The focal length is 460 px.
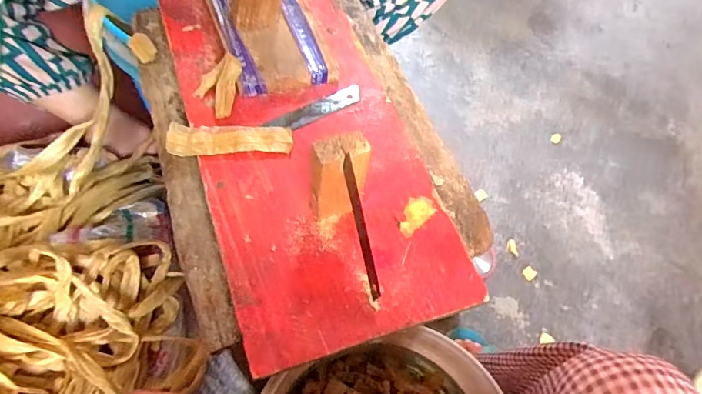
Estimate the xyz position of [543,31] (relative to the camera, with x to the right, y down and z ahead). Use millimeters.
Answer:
(490, -423, 1182)

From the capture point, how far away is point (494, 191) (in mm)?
916

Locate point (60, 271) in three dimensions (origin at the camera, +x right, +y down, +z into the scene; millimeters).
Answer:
(-362, 92, 577)

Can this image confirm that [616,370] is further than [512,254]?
No

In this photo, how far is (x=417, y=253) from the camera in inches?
13.19

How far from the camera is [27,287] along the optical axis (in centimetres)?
58.7

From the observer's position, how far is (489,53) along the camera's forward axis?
1123 millimetres

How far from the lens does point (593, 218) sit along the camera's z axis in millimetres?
905

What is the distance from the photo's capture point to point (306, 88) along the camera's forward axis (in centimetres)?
40.3

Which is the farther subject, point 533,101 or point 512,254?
point 533,101

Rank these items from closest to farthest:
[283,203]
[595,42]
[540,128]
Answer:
[283,203] → [540,128] → [595,42]

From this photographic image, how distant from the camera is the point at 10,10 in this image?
676 millimetres

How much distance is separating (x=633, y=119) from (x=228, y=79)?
1002 mm

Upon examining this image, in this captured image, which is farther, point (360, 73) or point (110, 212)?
point (110, 212)

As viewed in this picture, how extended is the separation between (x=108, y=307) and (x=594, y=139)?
0.98m

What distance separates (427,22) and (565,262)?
2.166 feet

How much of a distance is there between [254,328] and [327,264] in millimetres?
64

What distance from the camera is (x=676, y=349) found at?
0.78m

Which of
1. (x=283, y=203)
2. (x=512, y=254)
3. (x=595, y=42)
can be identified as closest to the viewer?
(x=283, y=203)

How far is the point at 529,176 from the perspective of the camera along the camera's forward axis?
0.94 m

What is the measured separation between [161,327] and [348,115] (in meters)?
0.47

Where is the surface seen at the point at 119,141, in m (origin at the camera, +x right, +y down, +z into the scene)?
(-0.372, -0.089, 0.745)

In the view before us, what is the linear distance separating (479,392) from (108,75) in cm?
62.9
